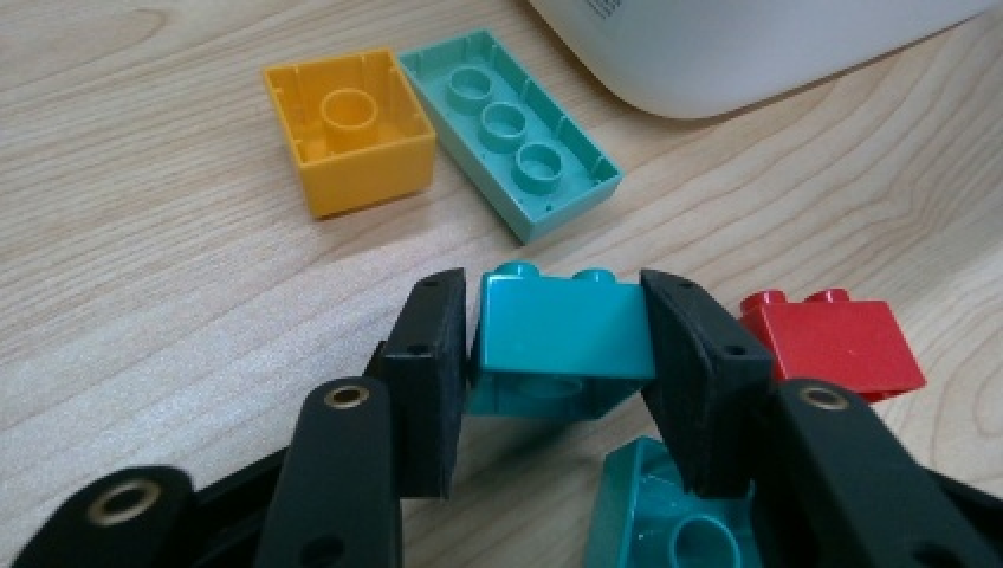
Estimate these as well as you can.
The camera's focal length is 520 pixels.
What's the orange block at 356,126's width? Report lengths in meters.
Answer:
0.031 meters
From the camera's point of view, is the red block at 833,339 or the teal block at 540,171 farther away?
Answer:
The teal block
